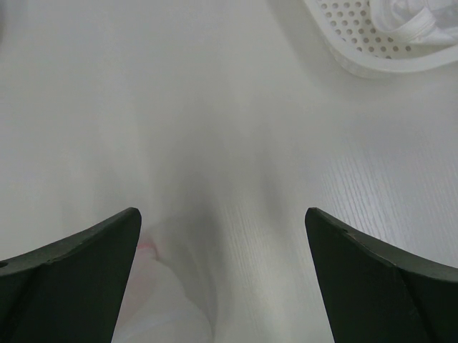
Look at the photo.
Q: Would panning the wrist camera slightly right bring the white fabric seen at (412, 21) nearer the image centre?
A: yes
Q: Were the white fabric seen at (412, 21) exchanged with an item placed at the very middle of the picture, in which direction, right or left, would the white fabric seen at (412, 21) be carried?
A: left
